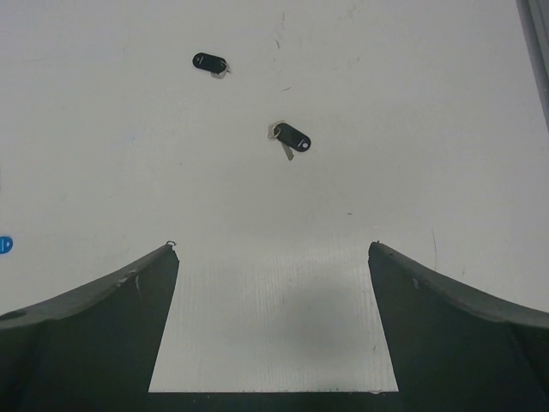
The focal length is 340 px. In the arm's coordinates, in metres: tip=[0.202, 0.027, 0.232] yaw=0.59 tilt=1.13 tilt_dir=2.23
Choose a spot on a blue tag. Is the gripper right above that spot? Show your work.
Blue tag: pixel (6, 242)
Spot straight below the gripper: (303, 275)
Gap right in the image ≈ -0.379 m
Gap up in the image ≈ 0.042 m
Image right, in the arm's axes = (cos(yaw), sin(yaw)) = (cos(0.59), sin(0.59)) = (0.831, 0.556)
Image up, in the arm's axes = (-sin(yaw), cos(yaw)) = (-0.556, 0.831)
Move = gap right × image right + gap up × image up = -0.379 × (0.831, 0.556) + 0.042 × (-0.556, 0.831) = (-0.338, -0.176) m
New position = tip + move = (0.202, 0.027) + (-0.338, -0.176) = (-0.136, -0.149) m
Length of the move = √((-0.338)² + (-0.176)²) = 0.381 m
Lined up (within 0.02 m)? 0.381 ≥ 0.02, so no
